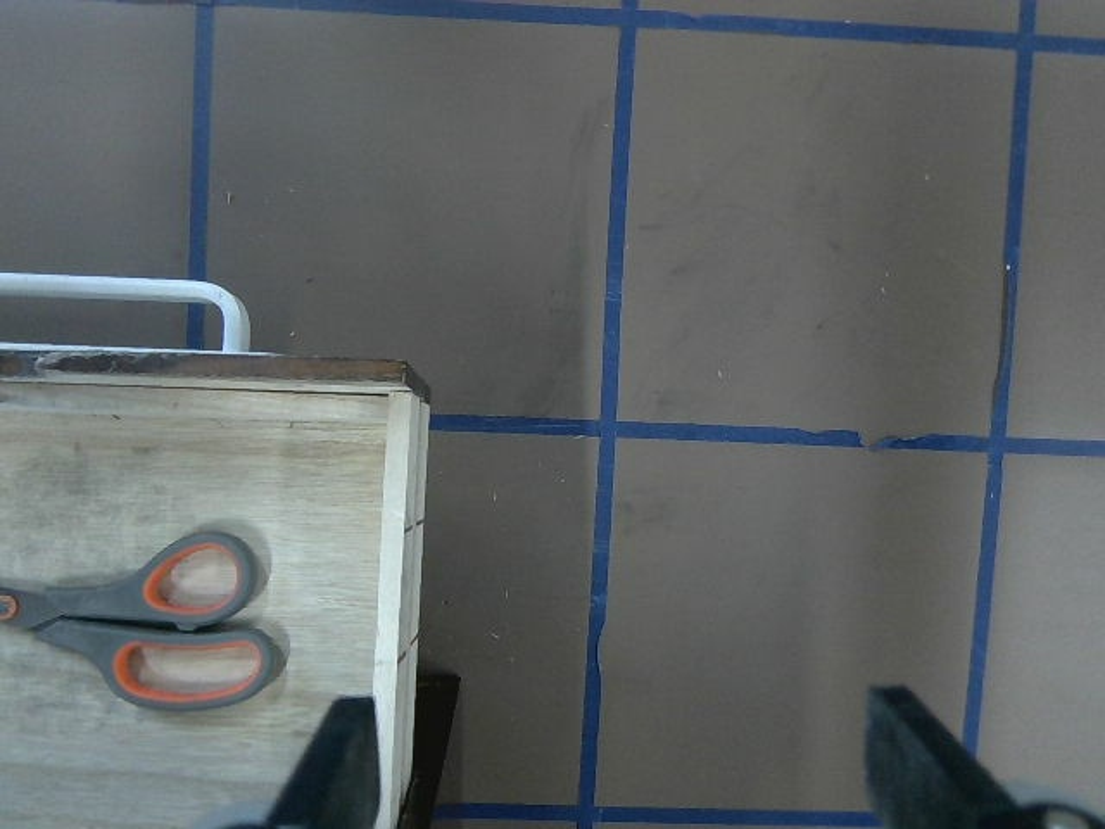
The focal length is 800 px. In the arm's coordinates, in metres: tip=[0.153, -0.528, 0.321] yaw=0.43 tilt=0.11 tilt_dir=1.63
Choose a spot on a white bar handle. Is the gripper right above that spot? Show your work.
White bar handle: pixel (37, 285)
Going straight down, the gripper lands at: (560, 511)
Error right in the picture ≈ -0.220 m
Error up in the picture ≈ 0.117 m
Picture right, in the arm's axes = (cos(yaw), sin(yaw)) = (cos(0.43), sin(0.43)) = (0.909, 0.417)
Picture up, in the arm's axes = (-sin(yaw), cos(yaw)) = (-0.417, 0.909)
Move = error right · picture right + error up · picture up = -0.220 · (0.909, 0.417) + 0.117 · (-0.417, 0.909) = (-0.249, 0.015) m
Goal = tip + move = (0.153, -0.528) + (-0.249, 0.015) = (-0.096, -0.513) m
Length of the move = √((-0.249)² + 0.015²) = 0.249 m
Lined up (within 0.02 m)? 0.249 ≥ 0.02, so no
